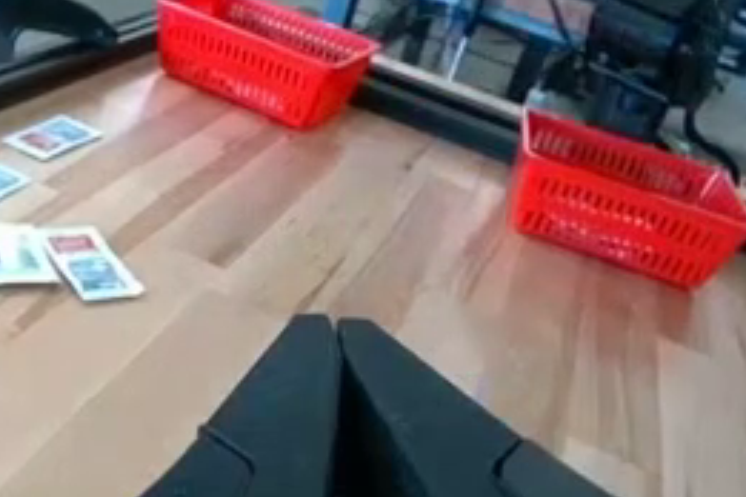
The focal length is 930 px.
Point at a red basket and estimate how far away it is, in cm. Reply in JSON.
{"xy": [633, 204], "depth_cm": 57.3}
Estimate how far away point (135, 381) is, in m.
0.364
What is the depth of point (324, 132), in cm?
67.4
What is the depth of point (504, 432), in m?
0.076
